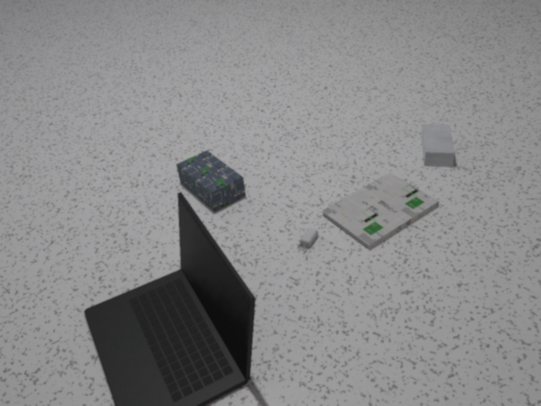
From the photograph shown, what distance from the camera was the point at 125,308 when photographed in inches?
41.78

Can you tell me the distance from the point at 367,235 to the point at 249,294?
17.22 inches

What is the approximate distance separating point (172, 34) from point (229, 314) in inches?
64.87

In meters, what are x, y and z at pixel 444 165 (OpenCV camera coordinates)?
(0.450, -0.097, 1.365)

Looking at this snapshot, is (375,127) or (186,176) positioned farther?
(375,127)

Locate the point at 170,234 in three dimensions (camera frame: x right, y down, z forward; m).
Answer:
(-0.234, 0.074, 1.242)

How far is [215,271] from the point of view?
926 mm

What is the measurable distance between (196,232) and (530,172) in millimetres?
869

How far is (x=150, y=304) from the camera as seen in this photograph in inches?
41.89

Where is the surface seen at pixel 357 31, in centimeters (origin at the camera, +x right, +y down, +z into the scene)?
(35.0, -68.8, 212.1)

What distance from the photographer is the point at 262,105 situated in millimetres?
1695

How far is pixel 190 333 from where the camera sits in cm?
99.8

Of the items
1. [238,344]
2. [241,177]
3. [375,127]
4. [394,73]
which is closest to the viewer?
[238,344]

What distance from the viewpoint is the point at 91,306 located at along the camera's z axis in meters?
1.072

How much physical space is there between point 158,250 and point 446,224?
654 mm

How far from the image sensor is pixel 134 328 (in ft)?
3.346

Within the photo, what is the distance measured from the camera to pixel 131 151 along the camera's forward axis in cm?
154.3

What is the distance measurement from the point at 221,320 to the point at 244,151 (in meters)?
0.649

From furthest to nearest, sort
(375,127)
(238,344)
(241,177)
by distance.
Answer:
(375,127) → (241,177) → (238,344)

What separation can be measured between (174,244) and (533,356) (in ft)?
2.491

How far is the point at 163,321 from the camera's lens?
1.025 m

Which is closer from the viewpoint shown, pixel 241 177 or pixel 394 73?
pixel 241 177
